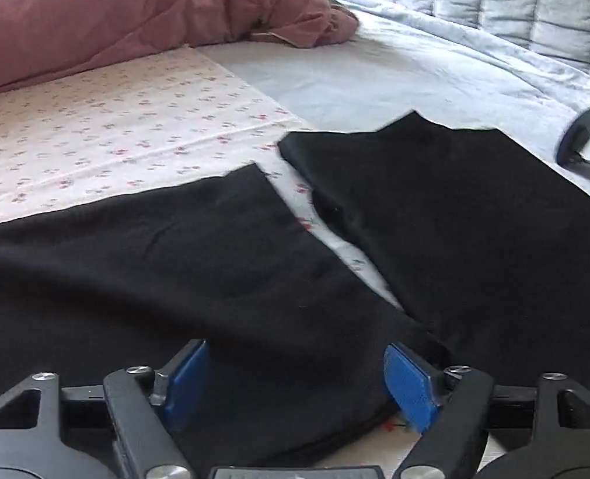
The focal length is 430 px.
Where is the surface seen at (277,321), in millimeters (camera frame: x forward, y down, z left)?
(217, 42, 9)

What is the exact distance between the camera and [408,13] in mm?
906

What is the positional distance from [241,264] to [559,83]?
0.671 meters

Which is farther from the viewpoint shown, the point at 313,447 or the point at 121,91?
the point at 121,91

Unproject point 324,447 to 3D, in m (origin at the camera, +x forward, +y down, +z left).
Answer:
(0.164, 0.085, -0.012)

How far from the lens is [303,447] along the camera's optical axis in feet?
0.532

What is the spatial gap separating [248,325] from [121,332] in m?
0.067

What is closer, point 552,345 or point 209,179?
point 552,345

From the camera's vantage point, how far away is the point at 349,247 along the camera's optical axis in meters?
0.278

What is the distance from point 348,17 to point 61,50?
522mm

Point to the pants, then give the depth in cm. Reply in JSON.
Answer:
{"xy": [90, 278], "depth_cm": 23.2}

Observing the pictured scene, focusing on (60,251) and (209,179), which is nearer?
(60,251)

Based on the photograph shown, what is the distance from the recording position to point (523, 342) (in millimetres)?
194

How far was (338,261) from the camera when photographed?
0.260 m

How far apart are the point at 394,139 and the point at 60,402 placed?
0.360 meters

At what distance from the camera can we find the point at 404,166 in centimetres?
33.5

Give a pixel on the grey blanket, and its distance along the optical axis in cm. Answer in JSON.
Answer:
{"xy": [412, 73], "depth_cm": 63.3}

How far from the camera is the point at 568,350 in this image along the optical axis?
0.189 metres

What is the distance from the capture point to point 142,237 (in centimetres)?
26.6
